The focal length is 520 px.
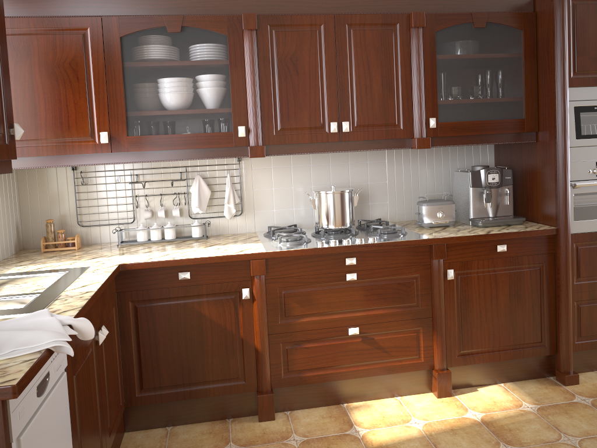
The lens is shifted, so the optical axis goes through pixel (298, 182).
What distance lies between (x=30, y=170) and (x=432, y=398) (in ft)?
7.98

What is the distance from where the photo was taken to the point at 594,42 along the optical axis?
2659mm

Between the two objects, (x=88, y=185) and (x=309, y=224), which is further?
(x=309, y=224)

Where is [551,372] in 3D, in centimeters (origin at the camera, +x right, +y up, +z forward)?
(135, -101, 275)

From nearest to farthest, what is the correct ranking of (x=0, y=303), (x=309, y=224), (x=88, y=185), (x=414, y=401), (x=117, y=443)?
(x=0, y=303) → (x=117, y=443) → (x=414, y=401) → (x=88, y=185) → (x=309, y=224)

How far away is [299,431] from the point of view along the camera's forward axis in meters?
2.35

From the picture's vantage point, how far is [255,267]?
2405 mm

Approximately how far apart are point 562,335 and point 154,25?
2556 millimetres

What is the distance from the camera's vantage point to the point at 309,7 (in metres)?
2.55

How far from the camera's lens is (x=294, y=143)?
258 centimetres

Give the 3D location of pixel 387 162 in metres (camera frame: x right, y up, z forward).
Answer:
(0.54, 0.12, 3.12)

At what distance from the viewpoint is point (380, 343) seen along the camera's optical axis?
2.57 m

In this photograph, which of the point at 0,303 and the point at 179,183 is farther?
the point at 179,183

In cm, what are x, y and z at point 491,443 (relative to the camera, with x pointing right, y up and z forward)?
(82, -110, 218)

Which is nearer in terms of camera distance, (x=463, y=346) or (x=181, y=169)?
(x=463, y=346)

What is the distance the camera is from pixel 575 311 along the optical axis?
8.99 ft

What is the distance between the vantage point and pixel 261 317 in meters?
2.44

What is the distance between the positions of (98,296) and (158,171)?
114cm

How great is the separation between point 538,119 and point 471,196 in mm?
538

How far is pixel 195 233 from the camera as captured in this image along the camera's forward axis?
2.83 metres

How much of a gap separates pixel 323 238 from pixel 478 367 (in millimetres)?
1050

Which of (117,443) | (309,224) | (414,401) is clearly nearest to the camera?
(117,443)

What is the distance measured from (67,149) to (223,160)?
33.9 inches
